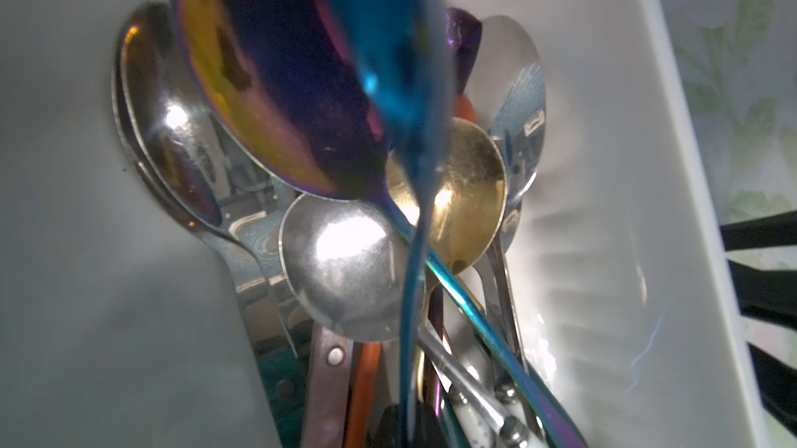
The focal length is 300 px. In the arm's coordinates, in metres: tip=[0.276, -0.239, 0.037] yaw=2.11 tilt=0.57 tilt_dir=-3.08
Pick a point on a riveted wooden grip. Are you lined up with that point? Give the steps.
Riveted wooden grip: pixel (333, 370)
Spot straight below the gripper: (390, 376)
Error right in the image ≈ -0.023 m
Error up in the image ≈ 0.014 m
Image right, in the arm's axes = (cos(yaw), sin(yaw)) = (cos(2.11), sin(2.11)) = (-0.513, 0.858)
Image up, in the arm's axes = (-sin(yaw), cos(yaw)) = (-0.858, -0.513)
Move = error right × image right + error up × image up = -0.023 × (-0.513, 0.858) + 0.014 × (-0.858, -0.513) = (0.000, -0.027) m
Goal = tip + move = (0.276, -0.239) + (0.000, -0.027) = (0.276, -0.266) m
Length of the move = √(0.000² + (-0.027)²) = 0.027 m
Lined up (within 0.02 m)? 0.027 ≥ 0.02, so no
